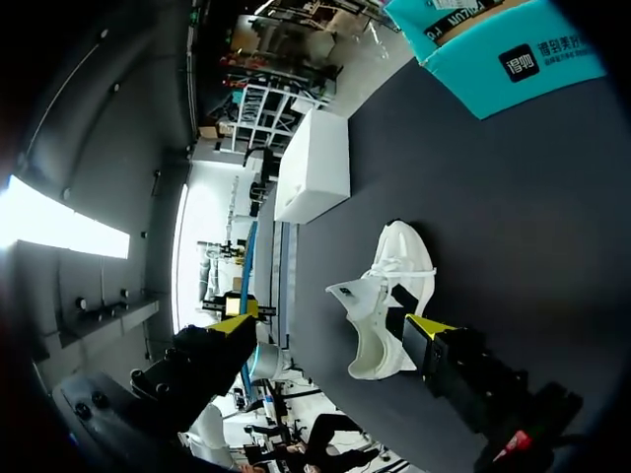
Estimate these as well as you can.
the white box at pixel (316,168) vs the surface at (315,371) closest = The white box at pixel (316,168)
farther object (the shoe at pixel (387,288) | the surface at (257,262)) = The surface at (257,262)
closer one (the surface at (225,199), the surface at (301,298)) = The surface at (301,298)
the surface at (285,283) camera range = 1158 mm
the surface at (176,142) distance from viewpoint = 3519 mm
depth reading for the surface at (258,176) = 3747 mm
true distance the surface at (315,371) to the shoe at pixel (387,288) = 621 mm
